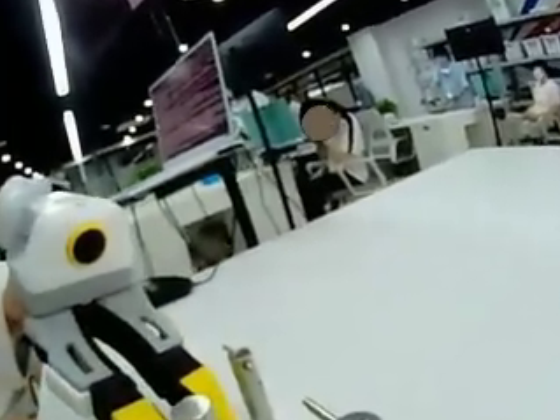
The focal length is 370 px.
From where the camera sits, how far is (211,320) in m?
0.392

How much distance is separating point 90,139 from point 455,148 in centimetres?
469.5

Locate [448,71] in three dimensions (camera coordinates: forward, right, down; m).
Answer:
(4.141, 2.183, -1.784)

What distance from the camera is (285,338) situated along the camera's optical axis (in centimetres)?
31.6

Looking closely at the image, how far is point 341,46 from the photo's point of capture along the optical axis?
599.7 centimetres

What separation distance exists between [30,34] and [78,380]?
404.5 cm

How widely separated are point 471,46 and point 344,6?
3007 mm

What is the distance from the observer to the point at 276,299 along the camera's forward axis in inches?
15.83

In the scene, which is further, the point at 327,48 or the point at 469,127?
the point at 327,48

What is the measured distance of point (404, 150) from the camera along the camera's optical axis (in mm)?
3704

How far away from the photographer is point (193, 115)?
0.813 m

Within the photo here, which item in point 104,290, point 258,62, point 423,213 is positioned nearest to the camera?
point 104,290

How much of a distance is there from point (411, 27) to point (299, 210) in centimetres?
459.8

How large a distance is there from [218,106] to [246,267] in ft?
1.174

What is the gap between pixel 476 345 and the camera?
22.8 cm

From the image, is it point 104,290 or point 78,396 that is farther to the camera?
point 104,290

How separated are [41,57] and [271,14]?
3064 mm

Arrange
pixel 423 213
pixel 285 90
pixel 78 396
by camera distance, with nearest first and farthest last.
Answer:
pixel 78 396, pixel 423 213, pixel 285 90

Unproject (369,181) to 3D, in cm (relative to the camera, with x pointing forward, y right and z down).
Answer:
(250.9, 61.7, -20.3)

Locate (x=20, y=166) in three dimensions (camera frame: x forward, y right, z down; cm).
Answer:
(454.7, -376.8, -81.7)

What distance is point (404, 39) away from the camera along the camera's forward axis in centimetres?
537.4

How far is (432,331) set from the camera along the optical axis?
0.263m

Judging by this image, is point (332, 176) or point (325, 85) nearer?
point (332, 176)
